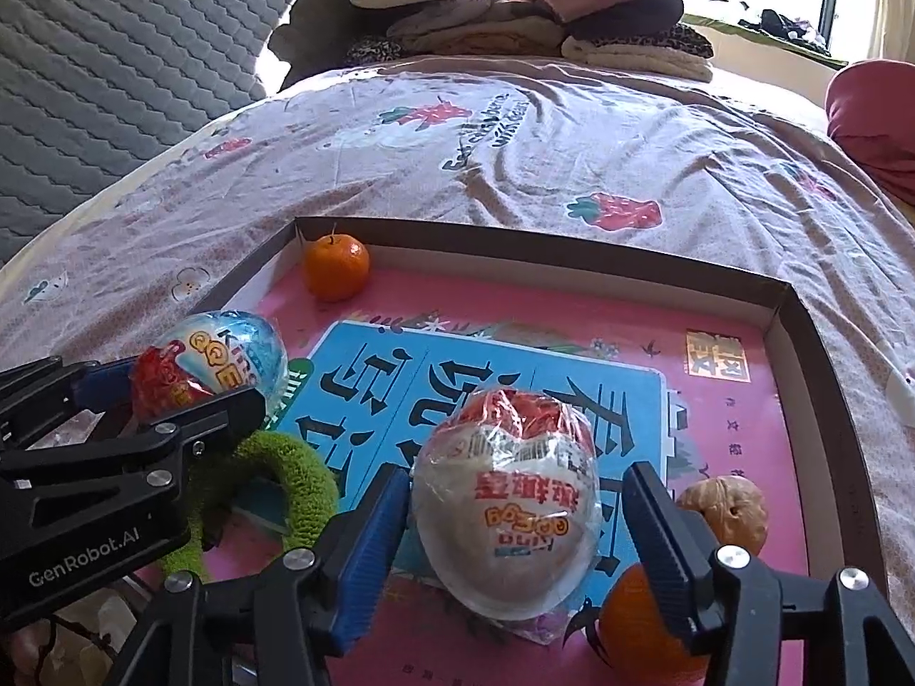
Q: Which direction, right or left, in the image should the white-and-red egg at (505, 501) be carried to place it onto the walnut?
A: right
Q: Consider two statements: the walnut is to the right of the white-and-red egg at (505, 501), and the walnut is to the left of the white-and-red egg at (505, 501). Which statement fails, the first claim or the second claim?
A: the second claim
